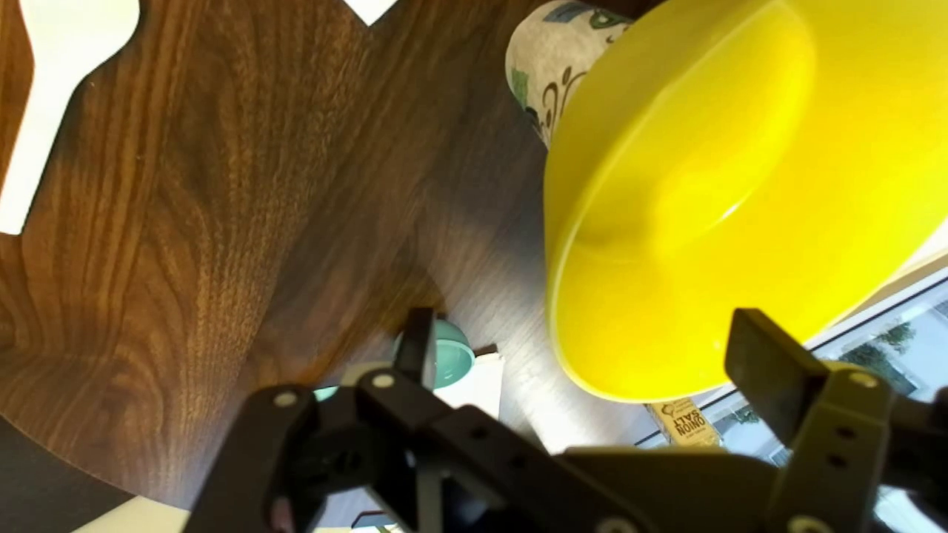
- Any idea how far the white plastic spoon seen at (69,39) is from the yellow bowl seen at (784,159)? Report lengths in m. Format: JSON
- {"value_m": 0.303}
